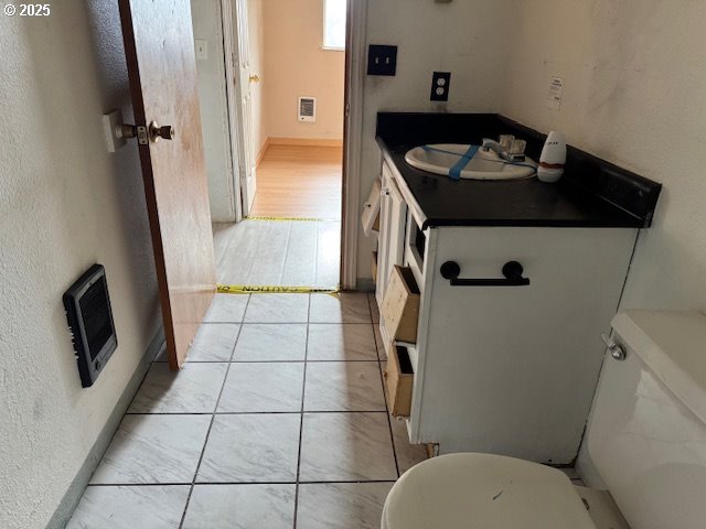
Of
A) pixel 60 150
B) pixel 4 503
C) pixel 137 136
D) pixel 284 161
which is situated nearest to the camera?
pixel 4 503

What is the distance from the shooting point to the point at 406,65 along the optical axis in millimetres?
2088

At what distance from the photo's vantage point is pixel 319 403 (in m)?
1.75

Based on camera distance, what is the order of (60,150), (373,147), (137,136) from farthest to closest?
(373,147), (137,136), (60,150)

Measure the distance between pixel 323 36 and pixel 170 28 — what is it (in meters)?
4.04

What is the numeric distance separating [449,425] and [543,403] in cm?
27

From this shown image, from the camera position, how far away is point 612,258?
4.12ft

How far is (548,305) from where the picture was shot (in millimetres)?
1300

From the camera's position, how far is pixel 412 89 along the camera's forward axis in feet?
6.98

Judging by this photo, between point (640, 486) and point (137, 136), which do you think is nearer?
point (640, 486)

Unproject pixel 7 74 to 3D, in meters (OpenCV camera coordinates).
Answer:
(-0.73, -0.40, 1.07)

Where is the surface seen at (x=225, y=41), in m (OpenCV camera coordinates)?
(-0.74, -1.30, 2.96)

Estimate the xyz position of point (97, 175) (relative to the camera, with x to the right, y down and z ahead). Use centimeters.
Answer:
(-76, -26, 150)

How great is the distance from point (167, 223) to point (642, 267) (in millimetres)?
1441

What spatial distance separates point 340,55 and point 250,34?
4.47ft

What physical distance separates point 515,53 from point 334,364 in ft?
4.71

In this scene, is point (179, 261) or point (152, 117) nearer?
point (152, 117)

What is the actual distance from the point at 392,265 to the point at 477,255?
1.96 ft

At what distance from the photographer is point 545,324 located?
4.34ft

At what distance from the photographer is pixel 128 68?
4.77ft

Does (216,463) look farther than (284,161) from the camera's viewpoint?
No

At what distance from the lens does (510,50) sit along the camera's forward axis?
2090mm

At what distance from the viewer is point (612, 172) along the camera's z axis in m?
1.31
